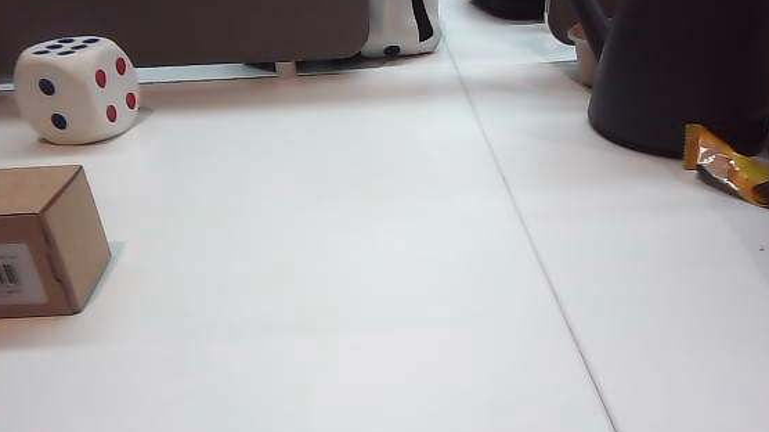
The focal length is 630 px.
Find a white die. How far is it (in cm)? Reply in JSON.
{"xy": [75, 87], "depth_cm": 56.3}
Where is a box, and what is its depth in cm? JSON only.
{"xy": [4, 240], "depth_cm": 34.4}
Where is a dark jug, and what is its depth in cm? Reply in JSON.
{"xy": [690, 28], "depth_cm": 48.5}
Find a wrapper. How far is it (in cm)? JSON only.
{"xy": [735, 169], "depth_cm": 46.9}
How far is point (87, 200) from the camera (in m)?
0.39
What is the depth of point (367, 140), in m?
0.57
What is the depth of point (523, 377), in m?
0.31
